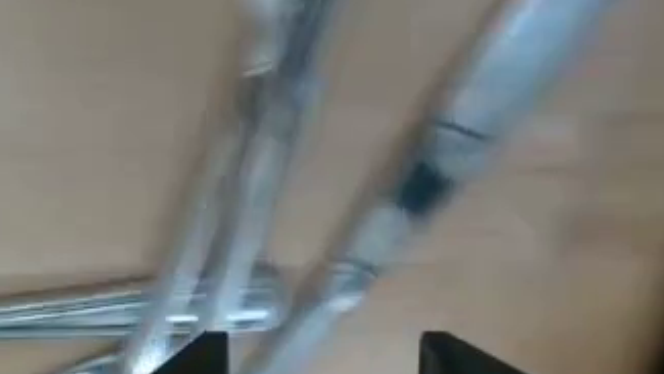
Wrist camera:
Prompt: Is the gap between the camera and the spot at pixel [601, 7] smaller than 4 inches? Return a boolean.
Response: false

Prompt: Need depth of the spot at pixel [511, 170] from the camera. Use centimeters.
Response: approx. 19.4 centimeters

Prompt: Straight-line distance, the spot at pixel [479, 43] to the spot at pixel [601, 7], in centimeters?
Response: approx. 3.2 centimeters

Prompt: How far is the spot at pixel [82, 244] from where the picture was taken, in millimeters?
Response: approx. 177 millimeters

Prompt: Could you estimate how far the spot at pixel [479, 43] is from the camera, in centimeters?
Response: approx. 17.6 centimeters

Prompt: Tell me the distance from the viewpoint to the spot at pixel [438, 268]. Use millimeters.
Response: approx. 204 millimeters

